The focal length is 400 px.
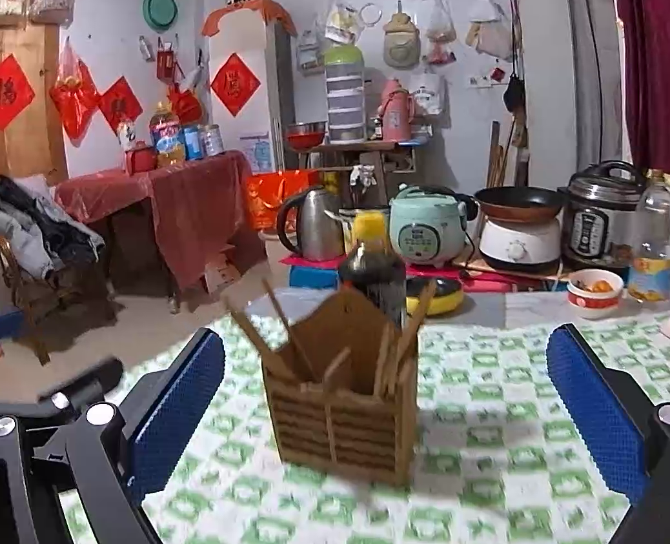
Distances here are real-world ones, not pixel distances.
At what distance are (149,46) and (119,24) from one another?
344 mm

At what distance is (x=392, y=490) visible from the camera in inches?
14.48

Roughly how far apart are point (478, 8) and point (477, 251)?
180.7cm

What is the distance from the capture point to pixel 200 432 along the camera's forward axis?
470 millimetres

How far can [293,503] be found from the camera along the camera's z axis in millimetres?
358

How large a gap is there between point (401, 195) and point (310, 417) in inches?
33.03

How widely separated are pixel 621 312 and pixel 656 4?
810 millimetres

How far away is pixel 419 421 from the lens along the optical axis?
47.5 cm

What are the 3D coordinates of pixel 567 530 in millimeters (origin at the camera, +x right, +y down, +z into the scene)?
(197, 249, 261)

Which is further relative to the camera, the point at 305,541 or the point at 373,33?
the point at 373,33

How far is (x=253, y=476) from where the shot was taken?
39.7cm

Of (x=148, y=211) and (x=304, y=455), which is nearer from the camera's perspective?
(x=304, y=455)

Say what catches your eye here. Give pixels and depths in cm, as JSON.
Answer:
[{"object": "brown slatted wooden utensil holder", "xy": [344, 425], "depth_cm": 37.2}, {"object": "dark sauce bottle", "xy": [373, 270], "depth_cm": 40.4}]

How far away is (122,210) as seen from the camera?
1843 millimetres

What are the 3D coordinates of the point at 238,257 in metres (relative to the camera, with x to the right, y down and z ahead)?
(-0.614, -0.080, 2.480)

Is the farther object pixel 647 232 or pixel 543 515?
pixel 647 232

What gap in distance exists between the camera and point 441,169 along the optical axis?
2.485m

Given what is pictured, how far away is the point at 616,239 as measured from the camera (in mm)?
805
